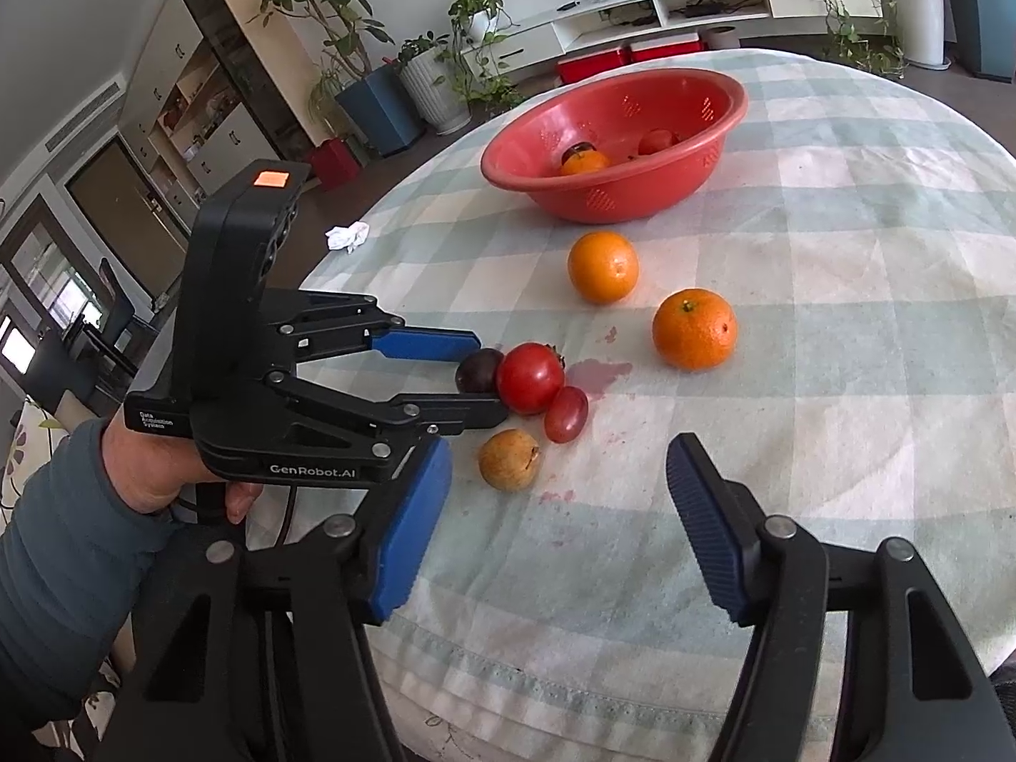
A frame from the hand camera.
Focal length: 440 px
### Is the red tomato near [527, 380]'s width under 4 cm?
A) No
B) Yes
B

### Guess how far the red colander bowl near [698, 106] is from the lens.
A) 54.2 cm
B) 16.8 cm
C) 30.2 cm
C

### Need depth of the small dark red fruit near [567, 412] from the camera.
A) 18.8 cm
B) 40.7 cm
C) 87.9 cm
A

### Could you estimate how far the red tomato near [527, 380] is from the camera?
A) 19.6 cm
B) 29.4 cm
A

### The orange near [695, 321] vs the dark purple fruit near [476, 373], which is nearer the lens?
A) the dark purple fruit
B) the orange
B

